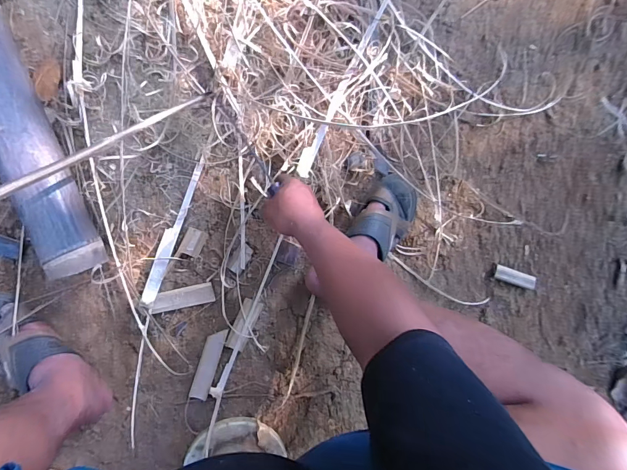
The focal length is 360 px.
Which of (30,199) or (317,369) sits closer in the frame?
(30,199)

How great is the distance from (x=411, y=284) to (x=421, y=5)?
554 millimetres

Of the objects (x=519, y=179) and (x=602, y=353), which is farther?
(x=602, y=353)

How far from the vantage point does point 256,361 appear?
0.697m

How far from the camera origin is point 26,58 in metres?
0.568

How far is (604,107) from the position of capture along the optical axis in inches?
32.78

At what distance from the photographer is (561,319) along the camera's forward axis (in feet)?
2.945

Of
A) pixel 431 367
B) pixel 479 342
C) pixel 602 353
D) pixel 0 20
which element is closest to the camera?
pixel 431 367

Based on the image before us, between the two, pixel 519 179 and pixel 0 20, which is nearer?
pixel 0 20

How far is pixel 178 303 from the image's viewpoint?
660 mm

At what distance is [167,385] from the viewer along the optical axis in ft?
2.201

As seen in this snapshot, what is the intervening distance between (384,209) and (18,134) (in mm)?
596

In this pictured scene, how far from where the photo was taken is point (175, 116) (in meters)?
0.623

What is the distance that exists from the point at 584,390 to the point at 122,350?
0.693 meters

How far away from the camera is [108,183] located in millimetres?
609

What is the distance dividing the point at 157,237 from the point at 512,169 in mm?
738

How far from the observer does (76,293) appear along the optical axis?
62.5cm

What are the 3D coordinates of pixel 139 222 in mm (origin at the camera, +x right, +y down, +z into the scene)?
(-316, -22, 635)

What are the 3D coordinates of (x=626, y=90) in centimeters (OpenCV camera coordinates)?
(70.3, -32.7, 85.3)

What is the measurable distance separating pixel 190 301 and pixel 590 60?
39.04 inches

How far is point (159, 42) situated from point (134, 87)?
0.284ft

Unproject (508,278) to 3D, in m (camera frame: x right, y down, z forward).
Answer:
(0.422, 0.095, 0.808)

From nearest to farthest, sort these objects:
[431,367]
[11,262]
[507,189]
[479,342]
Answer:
[431,367]
[479,342]
[11,262]
[507,189]
